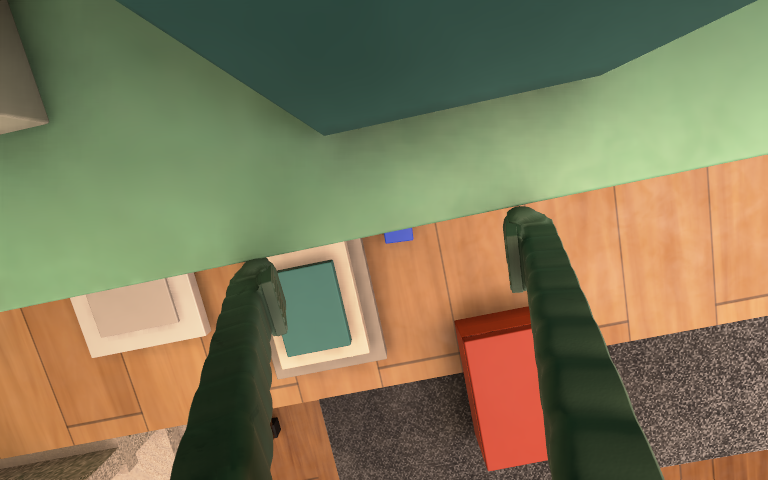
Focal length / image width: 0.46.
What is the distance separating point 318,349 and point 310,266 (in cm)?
11.7

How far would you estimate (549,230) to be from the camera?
7.43 inches

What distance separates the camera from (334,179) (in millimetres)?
212

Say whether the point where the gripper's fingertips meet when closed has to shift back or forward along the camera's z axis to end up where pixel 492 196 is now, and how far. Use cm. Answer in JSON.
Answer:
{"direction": "back", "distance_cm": 2.1}

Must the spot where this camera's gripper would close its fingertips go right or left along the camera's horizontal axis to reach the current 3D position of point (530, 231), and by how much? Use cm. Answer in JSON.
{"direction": "right", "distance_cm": 7.3}

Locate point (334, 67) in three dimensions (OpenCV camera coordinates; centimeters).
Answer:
(-1.2, -4.2, 8.9)

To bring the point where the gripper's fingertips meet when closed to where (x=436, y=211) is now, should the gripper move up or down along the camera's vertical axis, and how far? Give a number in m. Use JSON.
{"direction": "up", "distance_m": 0.031}

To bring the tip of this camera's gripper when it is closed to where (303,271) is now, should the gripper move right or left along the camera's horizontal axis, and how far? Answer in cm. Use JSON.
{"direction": "left", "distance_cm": 11.1}

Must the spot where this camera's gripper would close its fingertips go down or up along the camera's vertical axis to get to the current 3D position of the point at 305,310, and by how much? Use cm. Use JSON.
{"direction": "down", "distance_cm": 8.1}

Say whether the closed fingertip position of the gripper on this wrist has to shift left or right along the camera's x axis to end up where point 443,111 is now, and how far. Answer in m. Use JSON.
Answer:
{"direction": "right", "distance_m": 0.029}

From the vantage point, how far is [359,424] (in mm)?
593

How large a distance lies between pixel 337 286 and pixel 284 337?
10.2 centimetres

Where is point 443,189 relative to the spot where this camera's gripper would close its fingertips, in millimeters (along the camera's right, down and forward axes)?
(30, -43, -21)

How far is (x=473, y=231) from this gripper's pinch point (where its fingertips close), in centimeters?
33.2

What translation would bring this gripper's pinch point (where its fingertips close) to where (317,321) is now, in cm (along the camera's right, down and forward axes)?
(-9.4, 9.6, 26.3)

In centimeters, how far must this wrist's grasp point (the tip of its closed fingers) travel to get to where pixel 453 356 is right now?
39.2

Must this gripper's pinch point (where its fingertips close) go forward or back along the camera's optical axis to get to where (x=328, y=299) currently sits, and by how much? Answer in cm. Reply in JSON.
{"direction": "forward", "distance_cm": 25.7}

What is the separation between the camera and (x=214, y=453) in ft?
0.287

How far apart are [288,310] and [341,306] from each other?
0.235 feet

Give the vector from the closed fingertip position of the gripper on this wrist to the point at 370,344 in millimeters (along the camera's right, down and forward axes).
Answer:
(-24, 141, 310)
